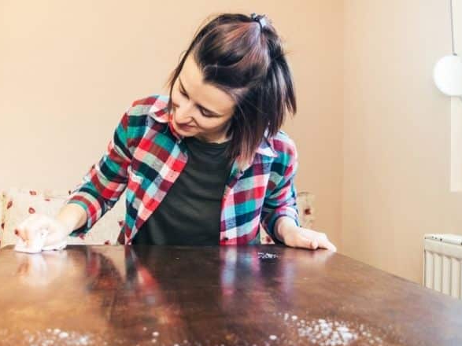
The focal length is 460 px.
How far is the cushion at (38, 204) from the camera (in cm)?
179.1
